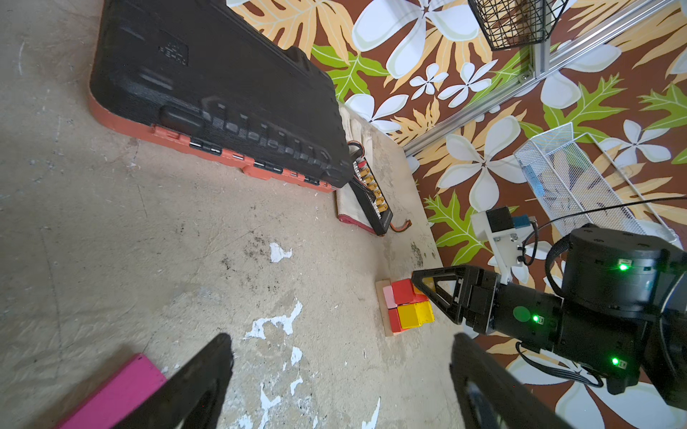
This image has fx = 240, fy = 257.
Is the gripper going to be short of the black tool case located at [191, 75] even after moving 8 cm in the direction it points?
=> yes
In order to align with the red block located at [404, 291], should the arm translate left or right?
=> right
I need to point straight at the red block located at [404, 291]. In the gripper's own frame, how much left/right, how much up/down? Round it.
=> right by 9 cm; down by 16 cm
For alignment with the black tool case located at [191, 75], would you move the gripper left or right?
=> left
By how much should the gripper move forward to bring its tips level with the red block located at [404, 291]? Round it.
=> 20 cm
